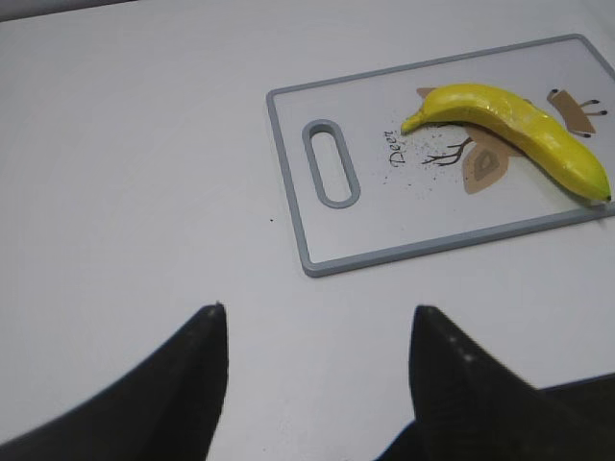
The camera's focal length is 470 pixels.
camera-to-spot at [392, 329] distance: 0.351 m
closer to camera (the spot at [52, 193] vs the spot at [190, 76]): the spot at [52, 193]
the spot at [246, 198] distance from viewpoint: 0.421 m
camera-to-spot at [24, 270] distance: 0.392 m
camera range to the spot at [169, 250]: 0.396 m
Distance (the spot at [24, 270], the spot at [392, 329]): 0.301 m
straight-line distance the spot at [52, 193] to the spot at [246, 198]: 0.178 m
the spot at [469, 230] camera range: 0.386 m
